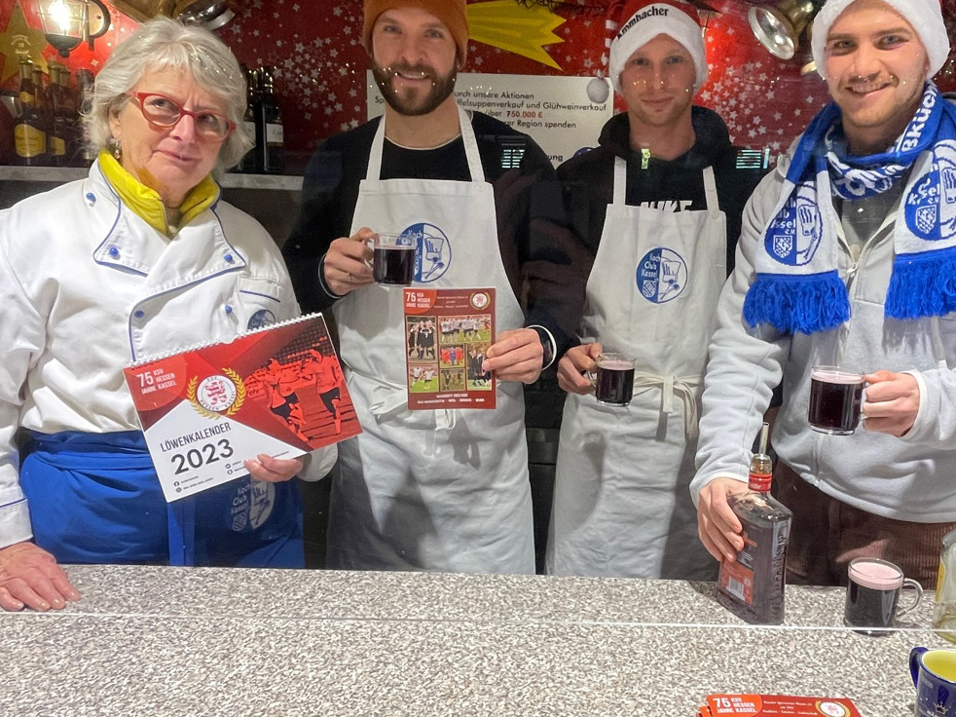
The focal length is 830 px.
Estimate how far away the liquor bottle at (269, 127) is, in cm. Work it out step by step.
Endpoints: (267, 67), (271, 174)
Actual size: about 17.5 cm
Size in the image = sqrt((271 - 267)^2 + (174 - 67)^2) = 107 px
Depth = focal length * actual size / size in the image = 830 * 17.5 / 107 = 135.7 cm
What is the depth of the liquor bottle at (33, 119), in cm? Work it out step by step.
Endpoints: (31, 61), (31, 165)
Actual size: about 16.3 cm
Size in the image = 165 - 61 = 104 px
Depth = focal length * actual size / size in the image = 830 * 16.3 / 104 = 130.1 cm
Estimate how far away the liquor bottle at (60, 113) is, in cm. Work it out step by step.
Endpoints: (60, 62), (62, 166)
Actual size: about 16.3 cm
Size in the image = sqrt((62 - 60)^2 + (166 - 62)^2) = 104 px
Depth = focal length * actual size / size in the image = 830 * 16.3 / 104 = 130.1 cm
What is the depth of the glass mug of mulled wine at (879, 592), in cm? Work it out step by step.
Endpoints: (846, 594), (922, 594)
Actual size: about 11.8 cm
Size in the image = 922 - 846 = 76 px
Depth = focal length * actual size / size in the image = 830 * 11.8 / 76 = 128.9 cm
